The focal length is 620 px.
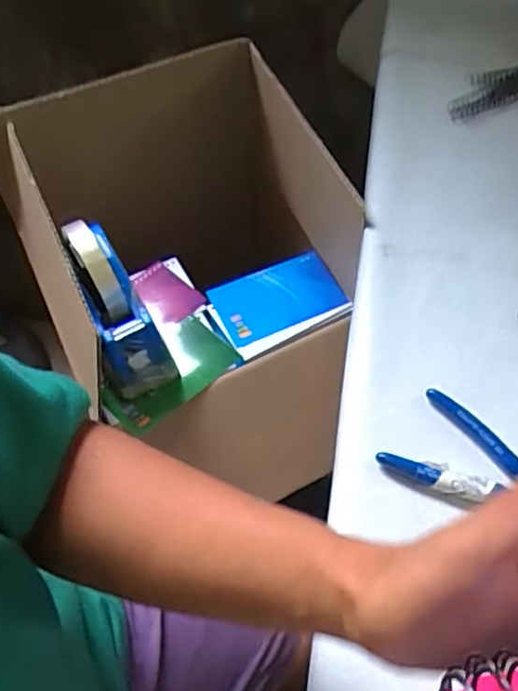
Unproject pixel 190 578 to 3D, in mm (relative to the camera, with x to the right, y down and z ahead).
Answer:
(-30, 102, 269)

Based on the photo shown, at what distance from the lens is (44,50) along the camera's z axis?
1150 mm

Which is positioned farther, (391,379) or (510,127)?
(510,127)

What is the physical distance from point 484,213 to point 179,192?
0.369 meters

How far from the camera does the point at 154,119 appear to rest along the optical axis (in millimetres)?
684

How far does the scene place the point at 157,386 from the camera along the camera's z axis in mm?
589

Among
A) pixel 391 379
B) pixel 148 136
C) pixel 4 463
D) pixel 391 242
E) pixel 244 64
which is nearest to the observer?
pixel 4 463

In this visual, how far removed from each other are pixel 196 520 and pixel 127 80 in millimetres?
516

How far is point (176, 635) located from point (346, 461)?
8.45 inches

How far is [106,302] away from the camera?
569 mm

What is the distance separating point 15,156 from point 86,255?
0.128 metres

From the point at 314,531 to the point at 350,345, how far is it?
23.7 cm

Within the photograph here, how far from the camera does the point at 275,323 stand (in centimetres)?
62.7

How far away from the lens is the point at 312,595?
0.757 feet

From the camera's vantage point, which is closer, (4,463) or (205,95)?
(4,463)

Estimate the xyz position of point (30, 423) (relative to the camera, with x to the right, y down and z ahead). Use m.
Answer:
(-0.106, 0.036, 0.291)

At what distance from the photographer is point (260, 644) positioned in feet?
1.701

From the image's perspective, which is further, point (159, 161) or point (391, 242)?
point (159, 161)

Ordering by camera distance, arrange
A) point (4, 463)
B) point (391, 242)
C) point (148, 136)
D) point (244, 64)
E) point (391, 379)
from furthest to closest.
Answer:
1. point (148, 136)
2. point (244, 64)
3. point (391, 242)
4. point (391, 379)
5. point (4, 463)

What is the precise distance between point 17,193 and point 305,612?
519 millimetres

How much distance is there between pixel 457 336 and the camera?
47.0cm

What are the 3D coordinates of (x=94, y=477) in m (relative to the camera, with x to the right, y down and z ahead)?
(-0.080, 0.064, 0.304)

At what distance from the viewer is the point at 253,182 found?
28.14 inches
